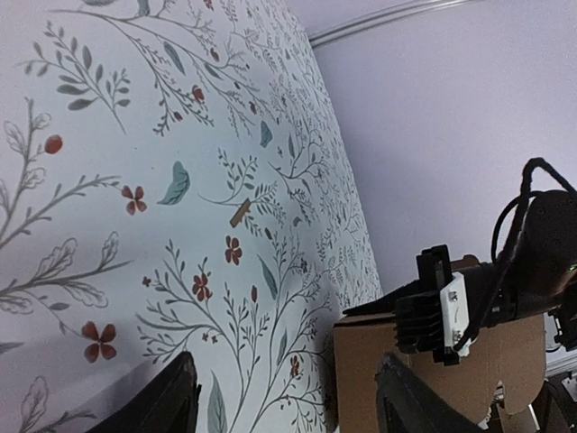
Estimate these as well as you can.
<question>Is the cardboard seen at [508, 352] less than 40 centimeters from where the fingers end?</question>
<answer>Yes.</answer>
